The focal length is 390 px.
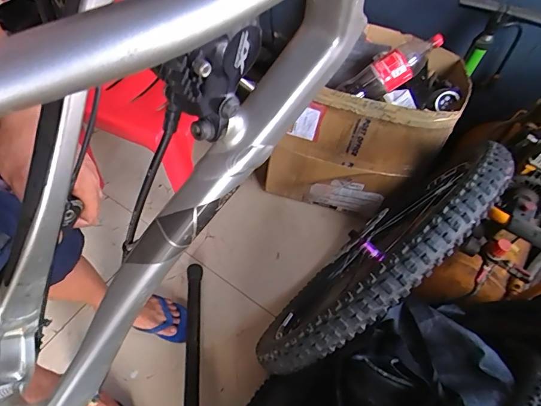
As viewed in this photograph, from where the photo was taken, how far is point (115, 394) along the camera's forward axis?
1024 mm

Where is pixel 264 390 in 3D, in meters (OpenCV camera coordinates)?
(-0.011, 0.371, 0.781)

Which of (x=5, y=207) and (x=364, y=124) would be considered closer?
(x=5, y=207)

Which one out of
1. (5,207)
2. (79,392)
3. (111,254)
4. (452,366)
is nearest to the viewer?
(79,392)

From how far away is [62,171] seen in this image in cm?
28.8

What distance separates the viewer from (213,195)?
0.219 m

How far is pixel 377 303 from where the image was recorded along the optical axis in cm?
58.4

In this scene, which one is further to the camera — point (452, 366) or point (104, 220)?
point (104, 220)

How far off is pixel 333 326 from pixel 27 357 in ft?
1.339

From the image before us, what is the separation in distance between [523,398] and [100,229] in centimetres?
115.4

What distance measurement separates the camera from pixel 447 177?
3.124 ft

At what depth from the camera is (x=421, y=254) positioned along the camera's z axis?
575 mm

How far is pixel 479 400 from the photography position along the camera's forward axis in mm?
548

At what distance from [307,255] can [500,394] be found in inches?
29.94

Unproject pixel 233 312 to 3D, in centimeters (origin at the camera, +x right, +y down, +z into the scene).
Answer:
(-11.0, 32.2, 115.4)

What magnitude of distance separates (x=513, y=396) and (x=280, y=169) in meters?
0.847

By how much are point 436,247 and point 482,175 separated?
157 millimetres

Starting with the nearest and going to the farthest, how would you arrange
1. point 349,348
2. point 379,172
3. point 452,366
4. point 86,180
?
point 86,180 → point 452,366 → point 349,348 → point 379,172

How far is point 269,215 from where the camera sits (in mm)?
1342

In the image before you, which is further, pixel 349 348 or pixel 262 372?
pixel 262 372

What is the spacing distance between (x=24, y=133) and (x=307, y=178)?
94.9 cm

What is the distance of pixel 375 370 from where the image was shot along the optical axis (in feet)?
1.994

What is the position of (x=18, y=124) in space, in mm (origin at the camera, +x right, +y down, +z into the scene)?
(-201, -63, 314)
